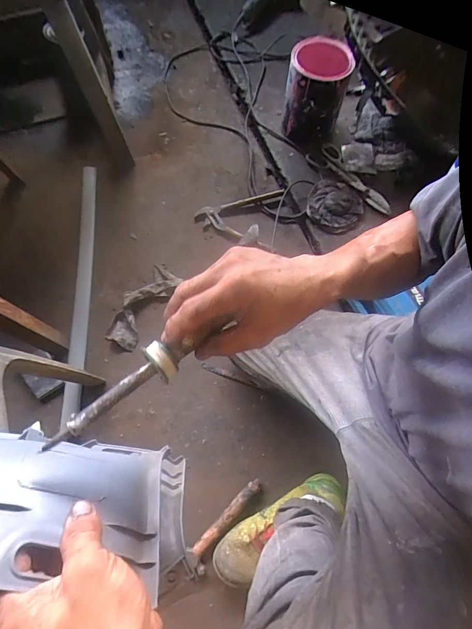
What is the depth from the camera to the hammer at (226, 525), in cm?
68.9
